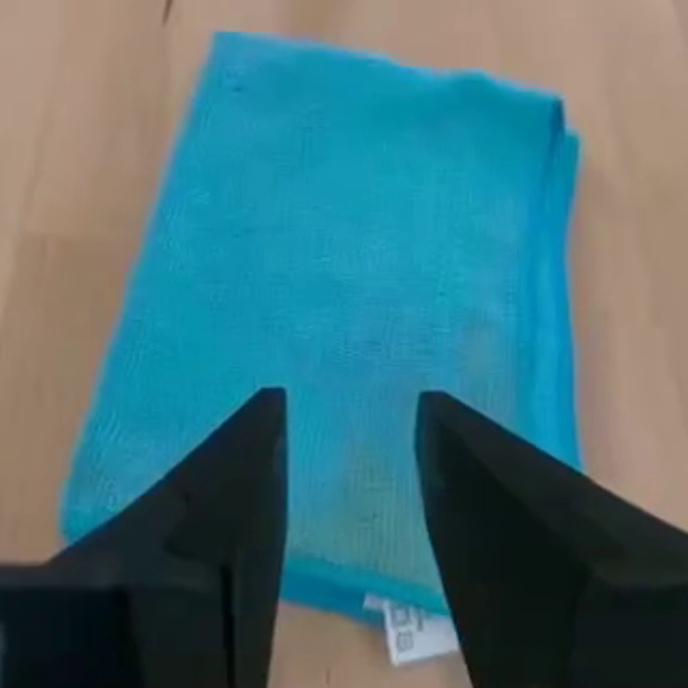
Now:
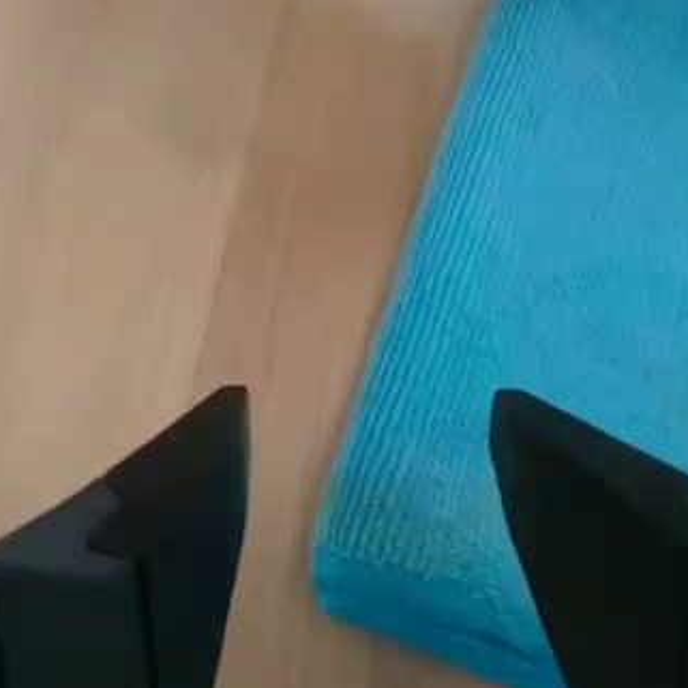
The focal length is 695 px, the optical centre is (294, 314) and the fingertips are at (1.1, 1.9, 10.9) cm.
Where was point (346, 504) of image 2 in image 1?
[80, 478]
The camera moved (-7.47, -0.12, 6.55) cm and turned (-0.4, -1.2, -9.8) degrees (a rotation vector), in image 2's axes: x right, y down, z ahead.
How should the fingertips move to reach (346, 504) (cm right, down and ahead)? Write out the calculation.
Match in image 1: (80, 478)
Lens distortion: small
Corrected for the turn = (80, 478) rotated by (0.4, 1.2, 9.8) degrees = (72, 435)
Disparity in x = 72 - 346 = -274 px
Pixels from centre = 72 - 294 = -222 px
Depth = (focal length * move right - pixels from centre * move ahead) / disparity = (695 * (-7.47) - (-222) * 6.55) / (-274) = (-5191.65 - (-1454.1)) / (-274) = -3737.55 / (-274) = 13.6 cm
Right of the camera = (x - centre x) * depth / focal length = (346 - 294) * 13.6 / 695 = 1.0 cm
Down from the camera = (y - centre y) * depth / focal length = (504 - 314) * 13.6 / 695 = 3.7 cm
From the fingertips = (right, down, depth) - fingertips = (1.0, 3.7, 13.6) - (1.1, 1.9, 10.9) = (-0.1, 1.8, 2.7) cm
If I closed now, would that point be between the fingertips? no
